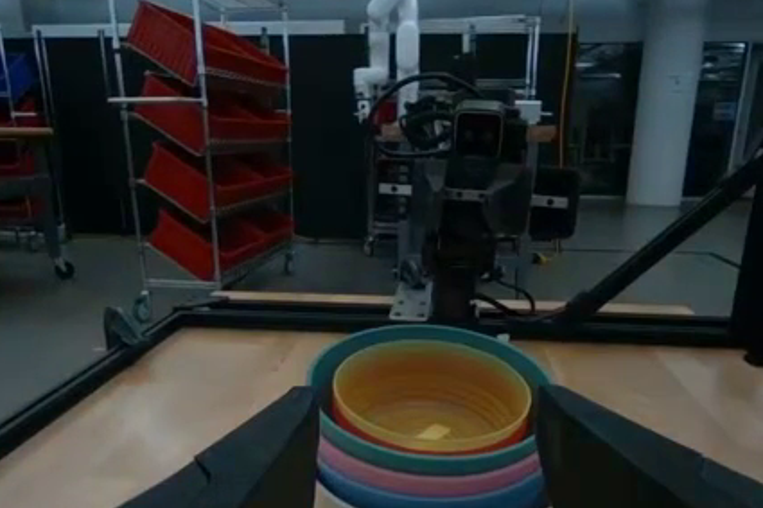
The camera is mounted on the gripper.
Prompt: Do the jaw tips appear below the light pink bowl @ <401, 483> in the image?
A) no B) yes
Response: A) no

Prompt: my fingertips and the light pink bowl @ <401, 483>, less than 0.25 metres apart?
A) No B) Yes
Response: B) Yes

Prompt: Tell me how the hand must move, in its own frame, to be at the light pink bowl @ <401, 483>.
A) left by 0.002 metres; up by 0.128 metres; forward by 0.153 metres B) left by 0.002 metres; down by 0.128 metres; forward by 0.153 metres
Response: B) left by 0.002 metres; down by 0.128 metres; forward by 0.153 metres

